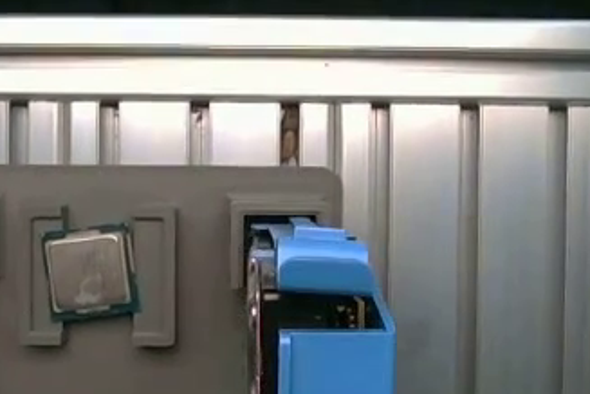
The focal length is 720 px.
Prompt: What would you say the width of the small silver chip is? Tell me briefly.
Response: 35 millimetres wide.

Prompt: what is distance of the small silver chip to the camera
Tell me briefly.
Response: 295 millimetres, roughly.

